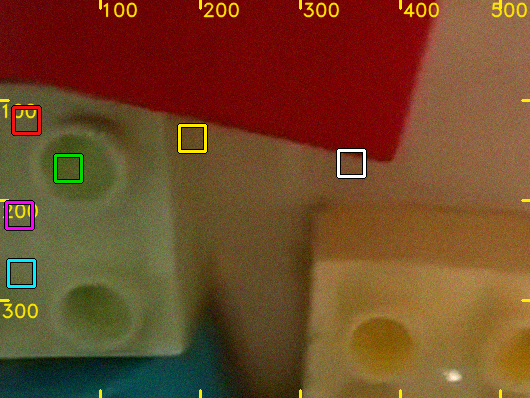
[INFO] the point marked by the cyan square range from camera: 91 mm
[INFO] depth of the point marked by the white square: 104 mm
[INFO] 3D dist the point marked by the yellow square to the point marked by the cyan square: 25 mm
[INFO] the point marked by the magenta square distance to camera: 89 mm
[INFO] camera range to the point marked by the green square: 86 mm
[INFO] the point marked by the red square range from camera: 86 mm
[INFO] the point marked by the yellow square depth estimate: 99 mm
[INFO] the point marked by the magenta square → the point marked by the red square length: 10 mm
